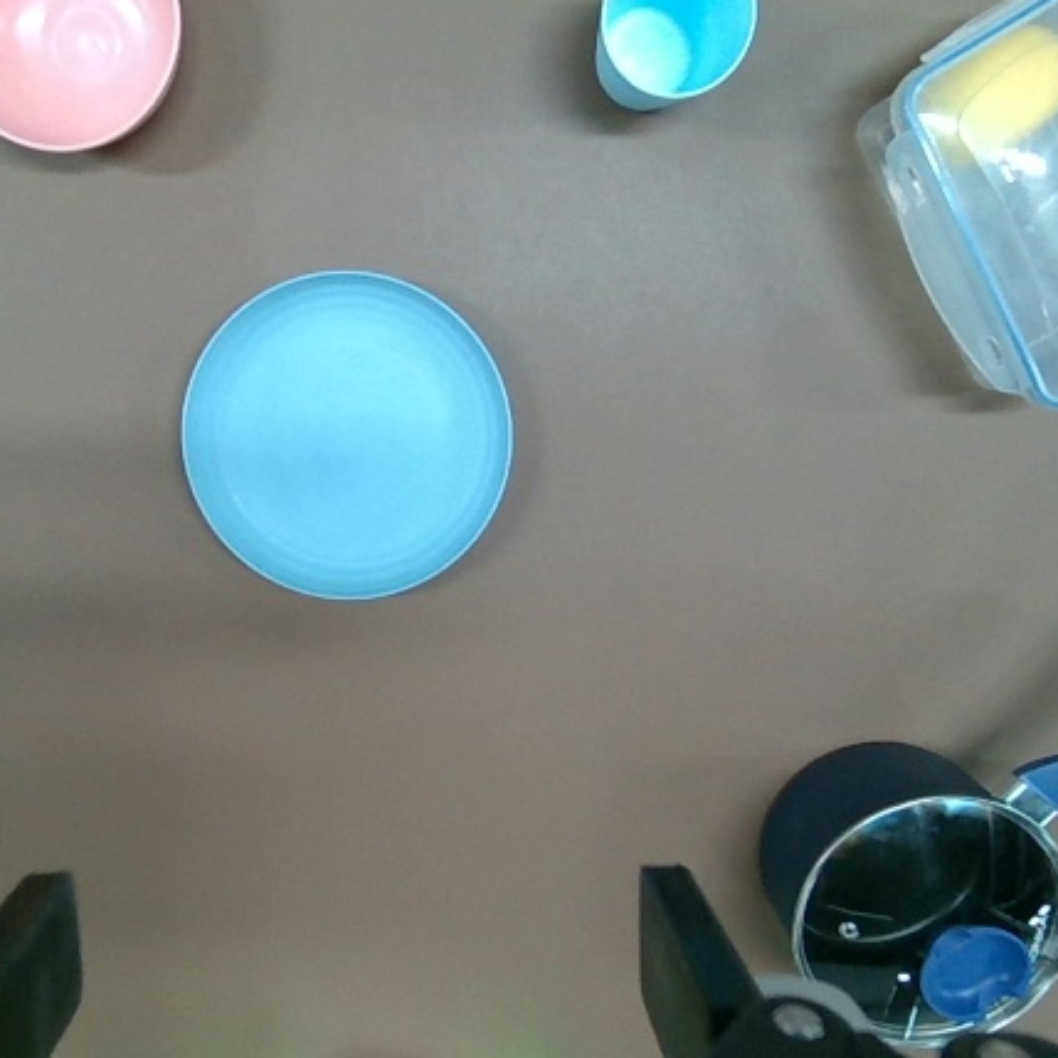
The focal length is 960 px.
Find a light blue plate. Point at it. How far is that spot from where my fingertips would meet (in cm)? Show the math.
Where the fingertips would meet: at (362, 881), depth ≈ 16.4 cm
Light blue plate: at (346, 405), depth ≈ 59.6 cm
Ahead = object depth - fingertip depth = 59.6 - 16.4 = 43.2 cm
Right of the fingertips ≈ -3.8 cm
Down from the fingertips ≈ -14.0 cm
Distance = √(ahead² + right² + down²) = √(43.2² + (-3.8)² + (-14.0)²) = 45.6 cm
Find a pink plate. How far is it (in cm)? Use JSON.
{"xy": [50, 30], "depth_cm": 54.3}
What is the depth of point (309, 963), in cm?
68.4
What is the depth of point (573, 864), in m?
0.663
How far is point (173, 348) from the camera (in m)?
0.593
